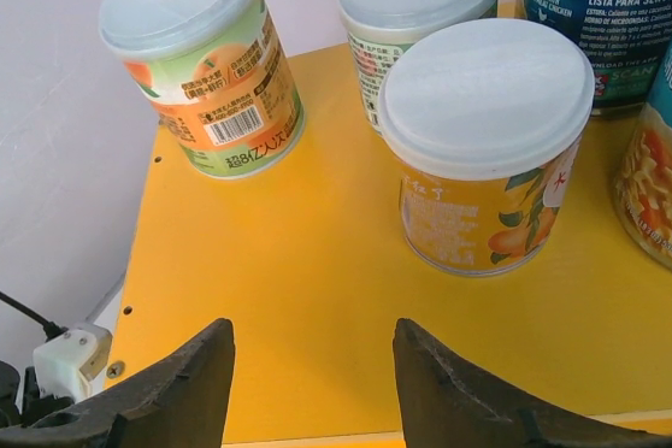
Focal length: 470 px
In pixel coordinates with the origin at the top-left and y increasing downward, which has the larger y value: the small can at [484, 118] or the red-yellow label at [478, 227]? the red-yellow label
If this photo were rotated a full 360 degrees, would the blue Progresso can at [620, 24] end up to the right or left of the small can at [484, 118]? right
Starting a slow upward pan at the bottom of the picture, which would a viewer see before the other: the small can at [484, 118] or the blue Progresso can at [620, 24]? the small can
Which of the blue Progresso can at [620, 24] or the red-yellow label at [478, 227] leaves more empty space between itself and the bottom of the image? the blue Progresso can
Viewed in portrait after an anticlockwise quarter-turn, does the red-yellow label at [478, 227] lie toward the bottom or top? top
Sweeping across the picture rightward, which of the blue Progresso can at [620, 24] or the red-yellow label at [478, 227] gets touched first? the red-yellow label
